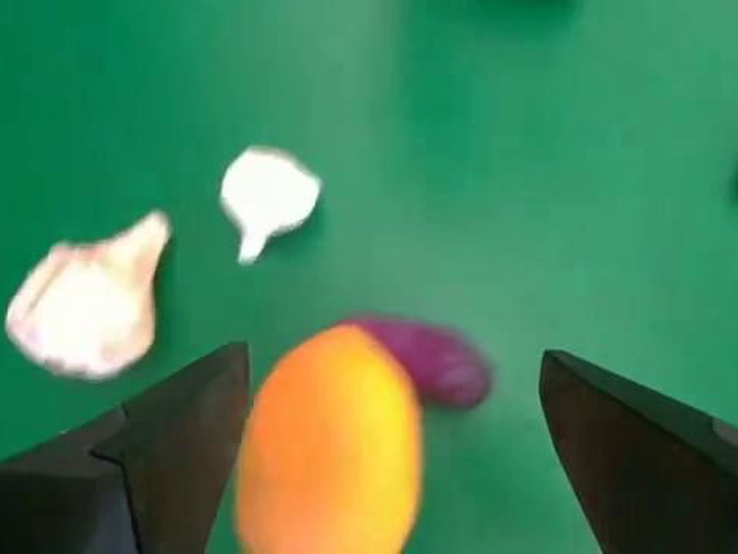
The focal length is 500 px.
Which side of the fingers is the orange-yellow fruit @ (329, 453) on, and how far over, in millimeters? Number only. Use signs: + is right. -17
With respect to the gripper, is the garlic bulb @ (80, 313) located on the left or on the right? left
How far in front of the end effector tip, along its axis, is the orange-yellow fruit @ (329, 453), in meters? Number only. 0.012
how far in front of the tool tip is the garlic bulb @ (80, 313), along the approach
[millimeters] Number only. 51
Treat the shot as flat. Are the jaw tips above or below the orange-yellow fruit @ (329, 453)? above
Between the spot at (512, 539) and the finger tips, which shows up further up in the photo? the finger tips
